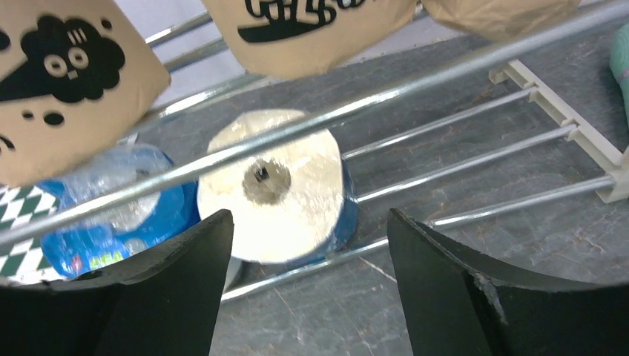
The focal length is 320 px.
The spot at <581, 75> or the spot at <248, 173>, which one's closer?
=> the spot at <248, 173>
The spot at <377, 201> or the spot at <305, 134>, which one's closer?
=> the spot at <305, 134>
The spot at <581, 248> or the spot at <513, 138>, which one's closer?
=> the spot at <581, 248>
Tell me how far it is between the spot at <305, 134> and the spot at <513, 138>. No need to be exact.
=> about 11 inches
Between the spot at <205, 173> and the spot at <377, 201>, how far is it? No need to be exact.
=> about 8 inches
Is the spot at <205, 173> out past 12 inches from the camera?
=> no
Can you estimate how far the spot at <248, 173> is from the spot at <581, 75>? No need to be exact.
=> about 15 inches
